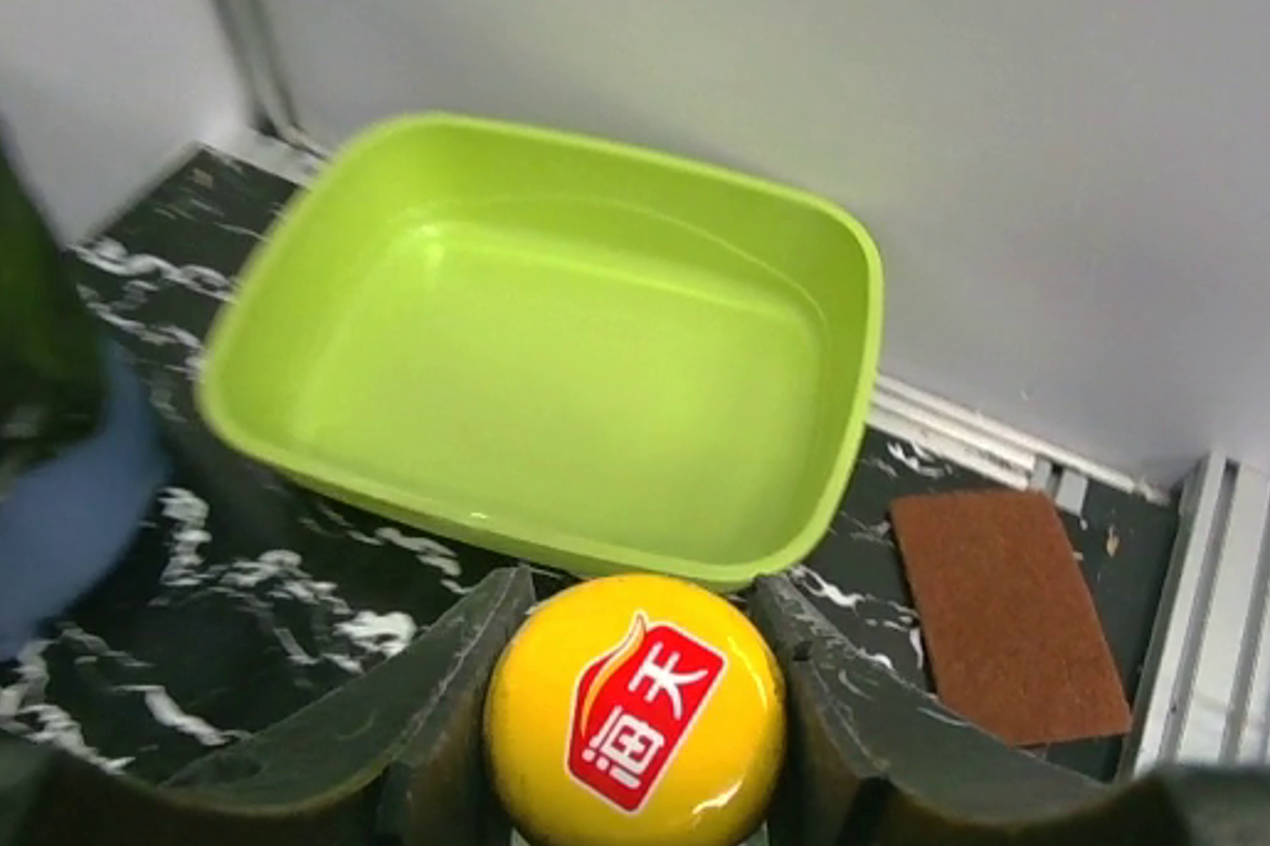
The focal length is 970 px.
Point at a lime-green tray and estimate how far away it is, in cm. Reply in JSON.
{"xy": [575, 353], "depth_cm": 63.1}
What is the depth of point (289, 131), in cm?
76.8
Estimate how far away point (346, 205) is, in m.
0.61
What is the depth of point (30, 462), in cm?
40.6
